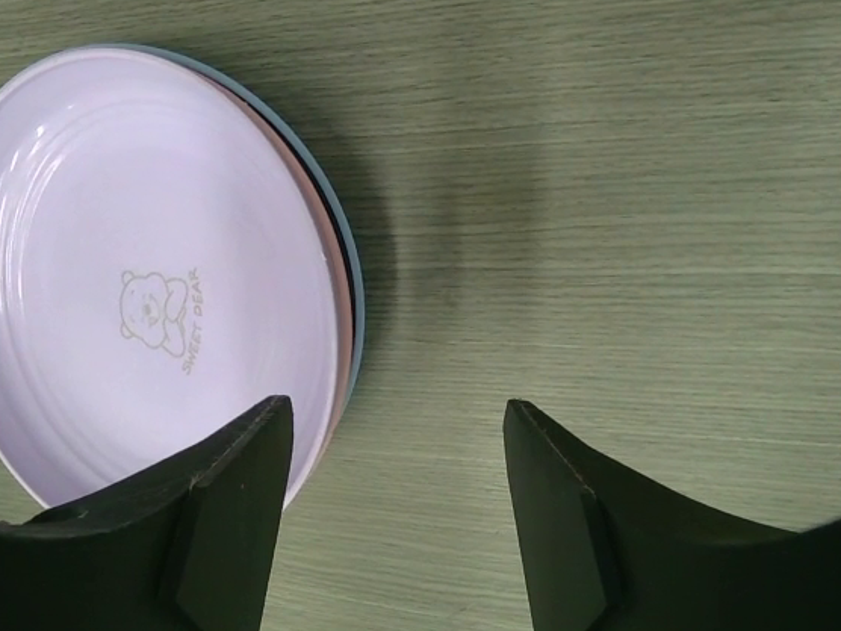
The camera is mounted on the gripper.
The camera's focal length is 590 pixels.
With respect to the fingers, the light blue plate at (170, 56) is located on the left.
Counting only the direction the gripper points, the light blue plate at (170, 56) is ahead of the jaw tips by 12.6 cm.
